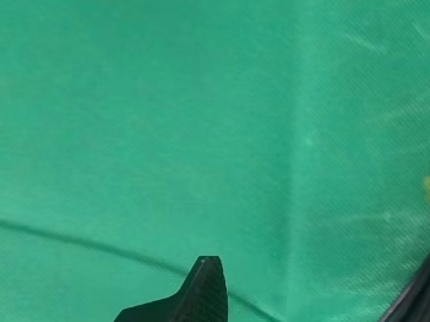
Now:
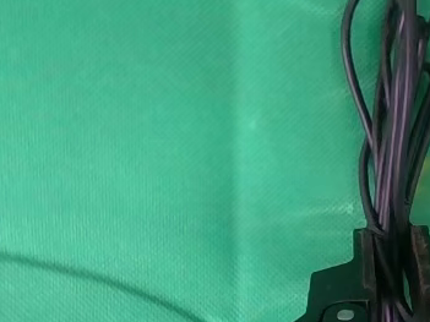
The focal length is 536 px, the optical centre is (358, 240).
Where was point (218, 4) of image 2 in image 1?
[285, 37]
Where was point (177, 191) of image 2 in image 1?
[241, 195]
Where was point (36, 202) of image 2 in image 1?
[120, 199]
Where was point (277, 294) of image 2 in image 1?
[321, 288]
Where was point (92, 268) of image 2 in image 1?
[165, 258]
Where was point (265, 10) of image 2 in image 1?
[325, 43]
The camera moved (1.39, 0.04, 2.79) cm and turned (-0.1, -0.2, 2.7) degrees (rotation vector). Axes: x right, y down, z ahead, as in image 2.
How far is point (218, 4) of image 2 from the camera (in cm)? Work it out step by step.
Same point in image 1: (285, 37)
Lens distortion: small
Corrected for the turn = (285, 37) rotated by (0.1, 0.2, -2.7) degrees = (277, 40)
Parallax in x = 277 − 218 = 59 px
Pixels from centre = 277 − 358 = -81 px
Depth = (focal length × move right − pixels from centre × move ahead) / parallax = (536 × 1.39 − (-81) × 2.79) / 59 = (745.04 − (-225.99)) / 59 = 971.03 / 59 = 16.5 cm
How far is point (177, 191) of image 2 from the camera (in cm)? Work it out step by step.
Same point in image 1: (241, 195)
Lens distortion: small
Corrected for the turn = (241, 195) rotated by (0.1, 0.2, -2.7) degrees = (241, 200)
Parallax in x = 241 − 177 = 64 px
Pixels from centre = 241 − 358 = -117 px
Depth = (focal length × move right − pixels from centre × move ahead) / parallax = (536 × 1.39 − (-117) × 2.79) / 64 = (745.04 − (-326.43)) / 64 = 1071.47 / 64 = 16.7 cm
